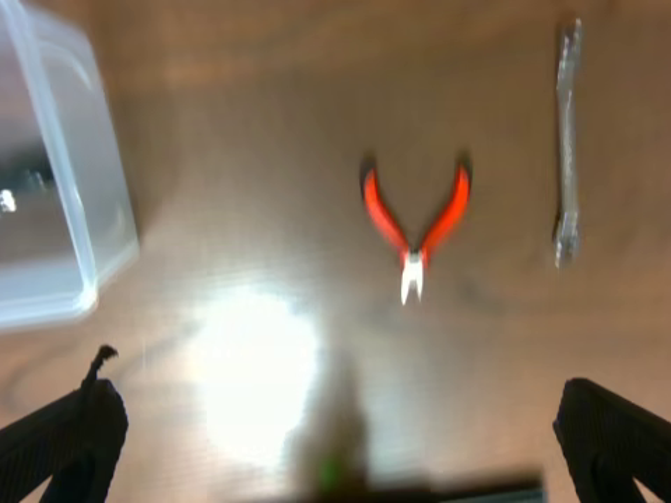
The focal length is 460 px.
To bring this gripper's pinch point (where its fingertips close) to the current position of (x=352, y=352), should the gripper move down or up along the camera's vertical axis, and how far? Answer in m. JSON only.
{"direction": "down", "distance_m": 0.051}

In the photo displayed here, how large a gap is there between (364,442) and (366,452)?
1.1 cm

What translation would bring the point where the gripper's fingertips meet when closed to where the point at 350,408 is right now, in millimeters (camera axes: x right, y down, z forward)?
(13, 104, 305)

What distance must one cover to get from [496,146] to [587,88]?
0.075m

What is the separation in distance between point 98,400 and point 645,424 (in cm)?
9.8

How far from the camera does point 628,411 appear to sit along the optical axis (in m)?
0.078

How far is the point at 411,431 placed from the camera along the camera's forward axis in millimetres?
406

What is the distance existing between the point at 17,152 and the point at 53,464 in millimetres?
345

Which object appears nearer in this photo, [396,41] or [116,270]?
[396,41]

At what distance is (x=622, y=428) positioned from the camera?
7.6 centimetres

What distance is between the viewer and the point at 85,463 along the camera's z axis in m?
0.085

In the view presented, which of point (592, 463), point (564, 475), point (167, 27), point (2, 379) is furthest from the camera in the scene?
point (564, 475)

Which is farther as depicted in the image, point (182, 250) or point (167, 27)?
point (182, 250)

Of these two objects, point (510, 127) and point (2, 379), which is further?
point (2, 379)

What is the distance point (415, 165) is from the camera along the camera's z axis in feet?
1.122

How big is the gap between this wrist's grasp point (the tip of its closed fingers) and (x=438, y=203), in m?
0.276

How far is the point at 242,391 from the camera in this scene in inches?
15.55

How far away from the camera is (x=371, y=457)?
1.357ft

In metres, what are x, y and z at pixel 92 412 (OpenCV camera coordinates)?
(-0.045, 0.030, 0.085)

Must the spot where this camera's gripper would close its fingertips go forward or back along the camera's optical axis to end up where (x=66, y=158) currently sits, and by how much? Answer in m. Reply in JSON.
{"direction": "forward", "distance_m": 0.160}

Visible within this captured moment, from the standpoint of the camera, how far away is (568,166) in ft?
1.119

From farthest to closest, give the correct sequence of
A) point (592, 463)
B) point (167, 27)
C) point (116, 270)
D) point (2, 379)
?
point (2, 379) → point (116, 270) → point (167, 27) → point (592, 463)

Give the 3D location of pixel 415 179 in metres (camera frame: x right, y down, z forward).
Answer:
(0.061, -0.055, 0.345)

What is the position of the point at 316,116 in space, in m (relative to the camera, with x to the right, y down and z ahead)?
(-0.014, -0.099, 0.333)

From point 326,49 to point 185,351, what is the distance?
26.6cm

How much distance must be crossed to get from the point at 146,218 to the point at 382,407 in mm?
254

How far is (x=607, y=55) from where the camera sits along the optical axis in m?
0.321
